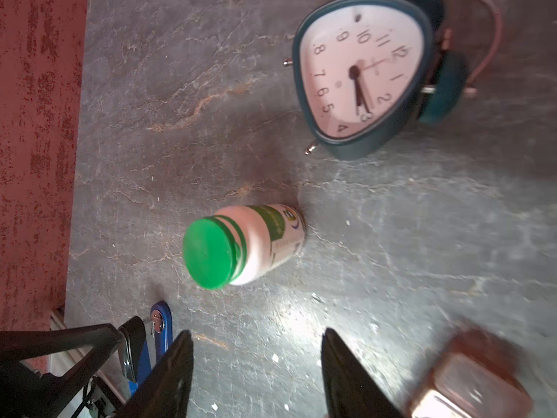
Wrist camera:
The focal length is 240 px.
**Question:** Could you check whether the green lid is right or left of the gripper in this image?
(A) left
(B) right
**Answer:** A

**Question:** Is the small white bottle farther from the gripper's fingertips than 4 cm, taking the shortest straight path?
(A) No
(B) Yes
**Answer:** B

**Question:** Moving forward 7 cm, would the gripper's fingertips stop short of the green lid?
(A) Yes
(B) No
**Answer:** B

